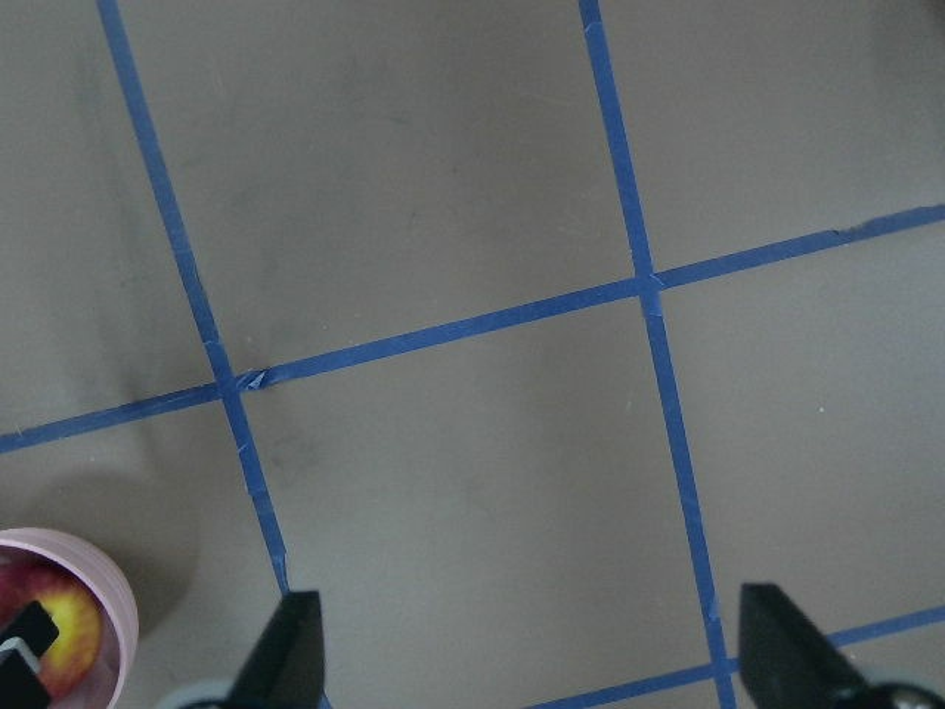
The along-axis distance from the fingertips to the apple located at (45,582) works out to 18 centimeters.
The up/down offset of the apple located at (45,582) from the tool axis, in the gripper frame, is 8 centimeters down.
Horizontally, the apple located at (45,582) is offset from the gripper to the left.
